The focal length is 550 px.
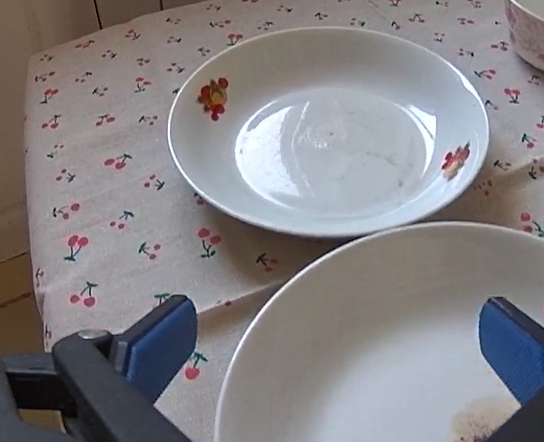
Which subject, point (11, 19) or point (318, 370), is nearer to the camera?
point (318, 370)

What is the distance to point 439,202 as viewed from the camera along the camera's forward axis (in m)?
0.250

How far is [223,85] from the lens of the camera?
333 millimetres

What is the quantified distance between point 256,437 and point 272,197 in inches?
5.50

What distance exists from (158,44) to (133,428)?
14.88 inches

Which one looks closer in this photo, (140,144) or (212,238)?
(212,238)

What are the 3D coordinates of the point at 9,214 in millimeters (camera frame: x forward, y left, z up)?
(794, 417, 3)

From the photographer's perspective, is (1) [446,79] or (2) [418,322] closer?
(2) [418,322]

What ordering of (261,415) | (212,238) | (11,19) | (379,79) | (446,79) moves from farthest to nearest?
(11,19) > (379,79) > (446,79) > (212,238) > (261,415)

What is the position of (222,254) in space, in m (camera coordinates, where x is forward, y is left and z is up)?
(0.274, 0.025, -0.017)

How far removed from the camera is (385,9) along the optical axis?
429mm

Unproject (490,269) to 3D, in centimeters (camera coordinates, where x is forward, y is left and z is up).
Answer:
(22.3, -9.4, -2.2)

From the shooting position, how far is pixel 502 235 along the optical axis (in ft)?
0.714

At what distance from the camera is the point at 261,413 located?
0.624ft

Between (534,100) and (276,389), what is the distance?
0.273 meters

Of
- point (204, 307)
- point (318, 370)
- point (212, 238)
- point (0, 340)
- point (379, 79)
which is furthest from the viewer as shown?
point (0, 340)

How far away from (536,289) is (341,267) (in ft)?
0.286

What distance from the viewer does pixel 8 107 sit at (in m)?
0.672

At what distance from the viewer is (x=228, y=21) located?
0.424m

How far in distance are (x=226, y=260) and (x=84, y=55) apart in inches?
9.36

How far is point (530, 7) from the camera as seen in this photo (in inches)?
14.77

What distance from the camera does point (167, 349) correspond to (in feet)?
0.400

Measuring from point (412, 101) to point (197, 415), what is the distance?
0.747ft
